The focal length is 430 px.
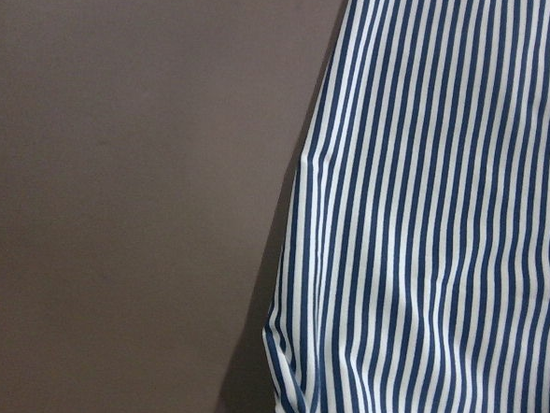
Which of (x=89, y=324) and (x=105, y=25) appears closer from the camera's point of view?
(x=89, y=324)

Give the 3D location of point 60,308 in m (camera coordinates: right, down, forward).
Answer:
(-0.103, 0.049, 0.207)

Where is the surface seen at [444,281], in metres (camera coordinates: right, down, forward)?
(0.082, 0.036, 0.208)

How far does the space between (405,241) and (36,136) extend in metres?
0.192

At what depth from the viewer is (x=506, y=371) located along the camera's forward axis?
0.200 metres

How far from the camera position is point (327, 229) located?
0.212 m

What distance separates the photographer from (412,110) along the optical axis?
8.79 inches

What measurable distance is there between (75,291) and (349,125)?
158 mm

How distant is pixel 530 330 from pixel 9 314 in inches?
9.72

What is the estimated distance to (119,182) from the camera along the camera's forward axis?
21.7 cm

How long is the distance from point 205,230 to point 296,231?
4.5 centimetres

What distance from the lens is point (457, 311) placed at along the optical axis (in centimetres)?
20.5

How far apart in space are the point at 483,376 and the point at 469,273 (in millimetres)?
47

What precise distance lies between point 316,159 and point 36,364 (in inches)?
6.51

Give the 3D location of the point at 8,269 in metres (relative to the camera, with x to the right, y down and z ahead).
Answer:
(-0.129, 0.031, 0.210)

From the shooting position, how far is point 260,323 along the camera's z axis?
206 millimetres

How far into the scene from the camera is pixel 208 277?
210mm

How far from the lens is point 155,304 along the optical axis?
0.208m

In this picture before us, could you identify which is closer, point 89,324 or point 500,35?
point 89,324

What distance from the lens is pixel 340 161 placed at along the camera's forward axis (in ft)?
0.716
